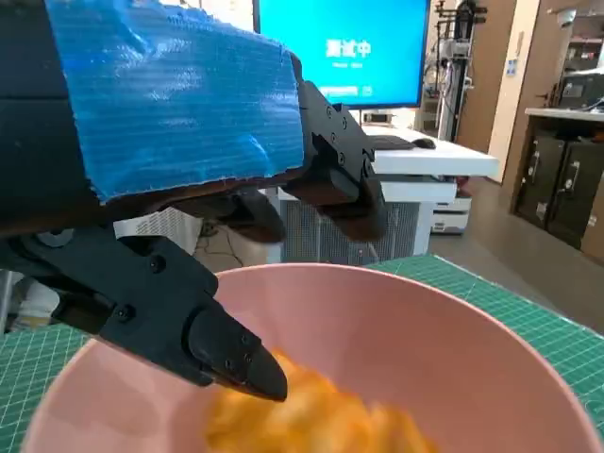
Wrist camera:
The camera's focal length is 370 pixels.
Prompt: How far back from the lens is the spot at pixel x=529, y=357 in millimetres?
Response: About 177 mm from the camera.

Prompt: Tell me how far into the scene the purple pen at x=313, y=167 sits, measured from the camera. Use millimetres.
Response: I can't see the purple pen here.

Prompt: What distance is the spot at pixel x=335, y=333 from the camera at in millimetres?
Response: Roughly 261 mm from the viewpoint.

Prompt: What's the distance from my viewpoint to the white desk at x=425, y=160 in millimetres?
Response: It's 1000 mm away.

